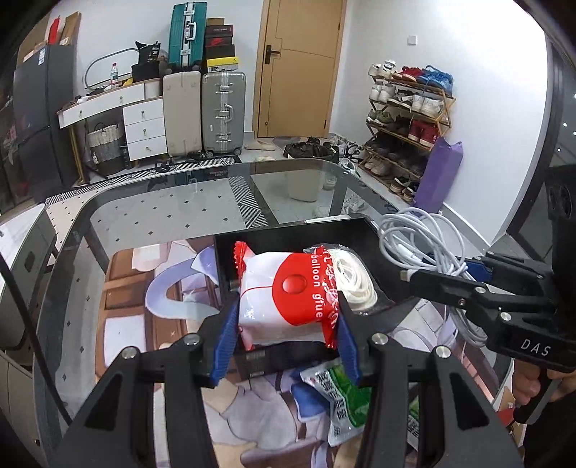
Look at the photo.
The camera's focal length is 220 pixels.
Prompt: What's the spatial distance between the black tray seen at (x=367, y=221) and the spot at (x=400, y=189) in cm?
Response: 148.4

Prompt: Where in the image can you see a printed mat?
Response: (x=143, y=288)

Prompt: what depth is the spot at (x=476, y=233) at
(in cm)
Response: 112.0

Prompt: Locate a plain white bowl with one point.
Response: Plain white bowl not visible.

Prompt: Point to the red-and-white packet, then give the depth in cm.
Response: (x=288, y=295), 10.3 centimetres

